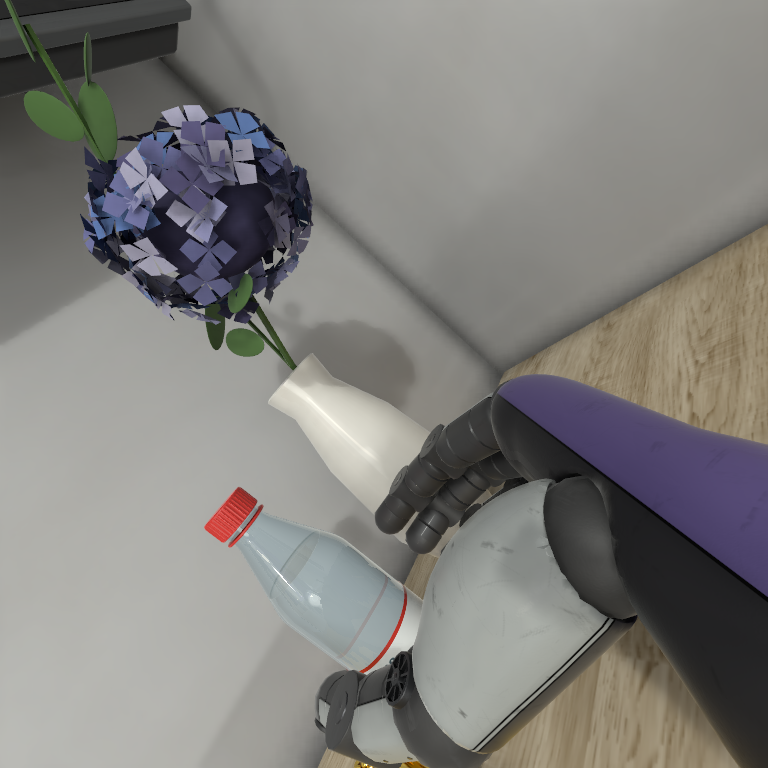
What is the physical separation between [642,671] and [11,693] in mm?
445

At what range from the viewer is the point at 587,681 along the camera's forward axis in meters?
0.240

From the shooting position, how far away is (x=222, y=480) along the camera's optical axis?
1.470 feet

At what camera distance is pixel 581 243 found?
51.2 cm

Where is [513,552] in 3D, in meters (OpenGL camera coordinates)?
(0.037, -0.048, -0.118)

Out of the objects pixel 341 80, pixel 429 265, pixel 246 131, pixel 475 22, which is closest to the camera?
pixel 246 131

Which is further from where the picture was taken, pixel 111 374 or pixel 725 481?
pixel 111 374

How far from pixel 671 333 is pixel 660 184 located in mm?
162

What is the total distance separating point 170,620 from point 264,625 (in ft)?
0.287

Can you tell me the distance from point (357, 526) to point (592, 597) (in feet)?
1.368

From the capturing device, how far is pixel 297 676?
413mm

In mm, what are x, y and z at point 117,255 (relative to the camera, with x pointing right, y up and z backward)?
(-170, 82, -265)

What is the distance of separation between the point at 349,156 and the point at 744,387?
1.738 ft

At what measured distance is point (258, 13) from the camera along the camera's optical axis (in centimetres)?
51.3

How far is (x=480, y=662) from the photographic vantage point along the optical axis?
0.120 metres

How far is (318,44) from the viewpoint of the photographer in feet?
1.654

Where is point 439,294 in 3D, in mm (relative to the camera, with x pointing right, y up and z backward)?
(90, 145, -671)

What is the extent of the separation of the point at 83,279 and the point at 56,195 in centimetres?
11.4

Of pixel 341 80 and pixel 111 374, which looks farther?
pixel 341 80

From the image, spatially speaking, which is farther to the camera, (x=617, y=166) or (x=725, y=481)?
(x=617, y=166)

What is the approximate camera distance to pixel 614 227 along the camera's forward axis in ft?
1.584

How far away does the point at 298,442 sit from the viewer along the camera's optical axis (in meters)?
0.504

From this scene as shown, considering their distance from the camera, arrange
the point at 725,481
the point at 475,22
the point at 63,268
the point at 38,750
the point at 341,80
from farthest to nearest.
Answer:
the point at 341,80, the point at 63,268, the point at 475,22, the point at 38,750, the point at 725,481
